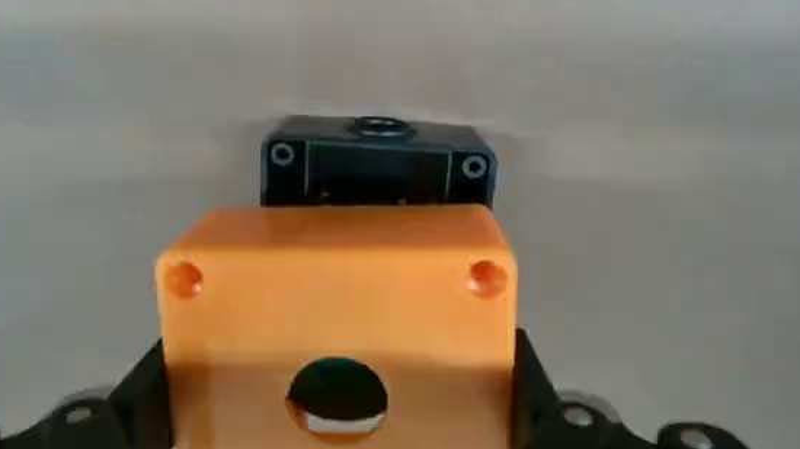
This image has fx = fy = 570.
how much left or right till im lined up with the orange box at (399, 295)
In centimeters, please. 1.3 centimeters to the right
